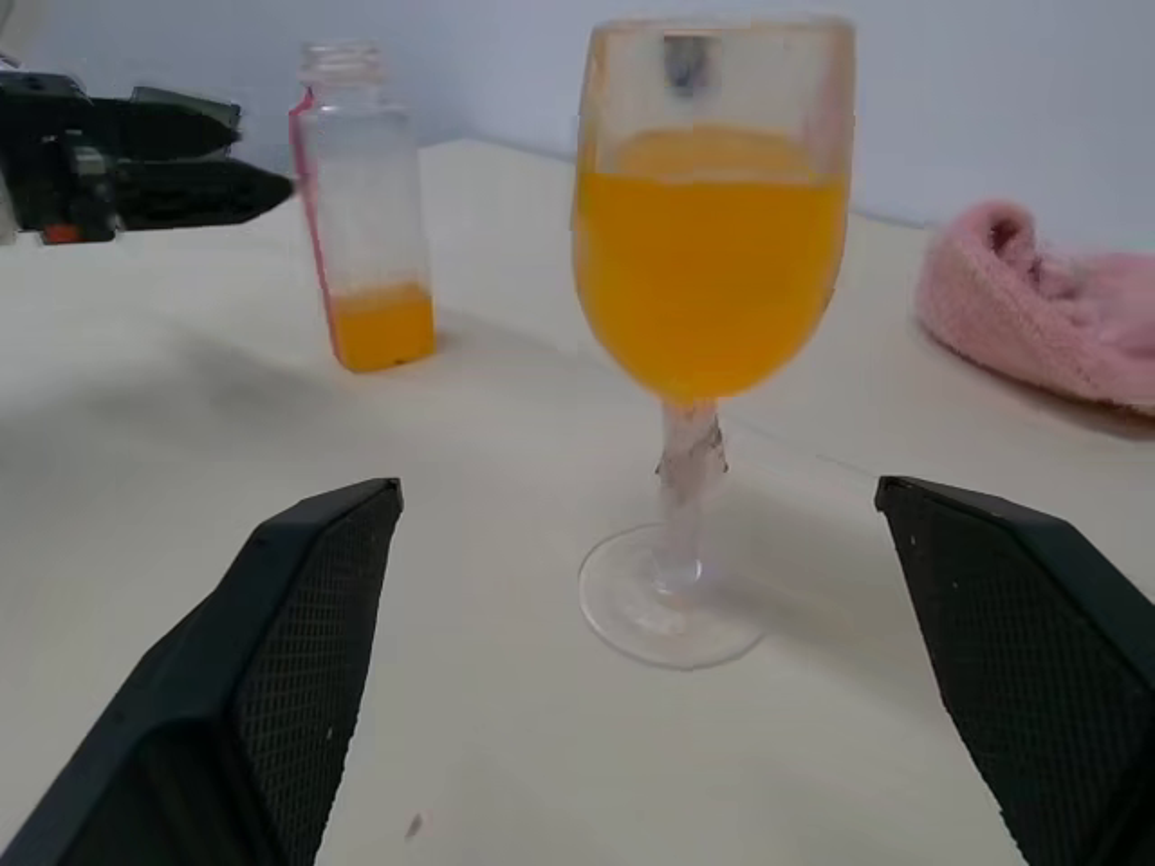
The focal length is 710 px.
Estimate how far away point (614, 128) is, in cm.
16.1
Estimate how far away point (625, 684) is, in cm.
22.4
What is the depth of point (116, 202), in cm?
28.4
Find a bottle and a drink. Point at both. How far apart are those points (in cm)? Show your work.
Bottle: pixel (354, 148), depth: about 35.0 cm
Drink: pixel (708, 233), depth: about 15.7 cm
Gap in the image plane: about 16.6 cm
Depth gap = 35.0 - 15.7 = 19.3 cm
Distance = sqrt(gap in the image plane^2 + depth gap^2) = sqrt(16.6^2 + 19.3^2) = 25.5 cm
